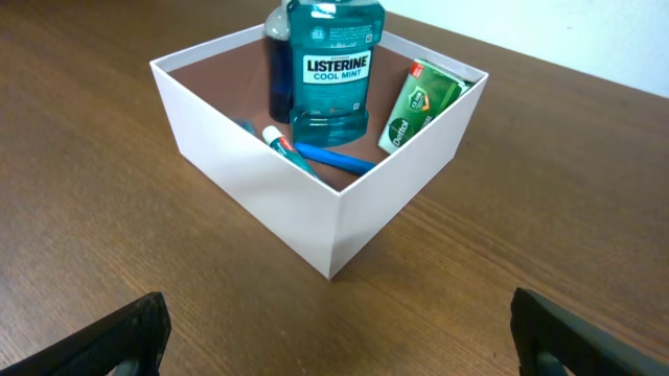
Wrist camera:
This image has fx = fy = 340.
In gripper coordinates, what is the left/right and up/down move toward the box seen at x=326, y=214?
0.3 centimeters left, 2.4 centimeters down
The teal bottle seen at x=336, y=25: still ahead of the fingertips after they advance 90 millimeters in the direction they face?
yes
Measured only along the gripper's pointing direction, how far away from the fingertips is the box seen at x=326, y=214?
approx. 9.7 centimeters
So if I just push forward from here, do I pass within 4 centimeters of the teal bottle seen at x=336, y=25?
no
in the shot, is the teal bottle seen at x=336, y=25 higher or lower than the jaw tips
higher
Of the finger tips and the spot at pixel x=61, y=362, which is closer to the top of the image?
the finger tips
